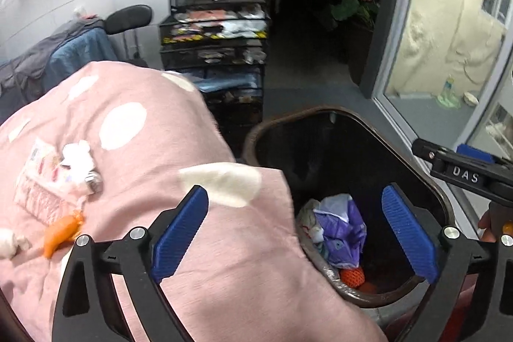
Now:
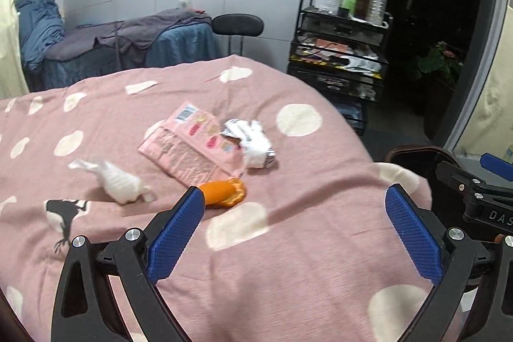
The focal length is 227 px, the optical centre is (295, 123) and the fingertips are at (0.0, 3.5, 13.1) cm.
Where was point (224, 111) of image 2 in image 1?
[64, 136]
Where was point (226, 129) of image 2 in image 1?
[63, 158]
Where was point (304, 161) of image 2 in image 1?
[117, 179]
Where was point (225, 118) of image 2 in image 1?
[64, 144]
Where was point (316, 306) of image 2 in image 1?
out of view
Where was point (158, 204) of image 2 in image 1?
[33, 250]
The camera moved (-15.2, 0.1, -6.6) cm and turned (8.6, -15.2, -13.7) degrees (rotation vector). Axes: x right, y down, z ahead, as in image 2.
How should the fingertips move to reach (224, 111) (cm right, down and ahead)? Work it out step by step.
In image 1: (64, 136)
Lens distortion: too large to triangulate
Depth ≈ 33.0 cm
Right of the camera ≈ -10.8 cm
Down from the camera ≈ -1.8 cm
Offset = (right, down, depth) - fingertips = (-10.8, -1.8, 33.0) - (0.0, 3.5, 13.1) = (-10.8, -5.3, 19.9) cm
Between the fingers? no
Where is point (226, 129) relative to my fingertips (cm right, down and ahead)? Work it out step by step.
In image 1: (63, 158)
Lens distortion: too large to triangulate
Depth ≈ 30.7 cm
Right of the camera ≈ -9.7 cm
Down from the camera ≈ 0.9 cm
Offset = (right, down, depth) - fingertips = (-9.7, 0.9, 30.7) - (0.0, 3.5, 13.1) = (-9.7, -2.6, 17.6) cm
Between the fingers? no
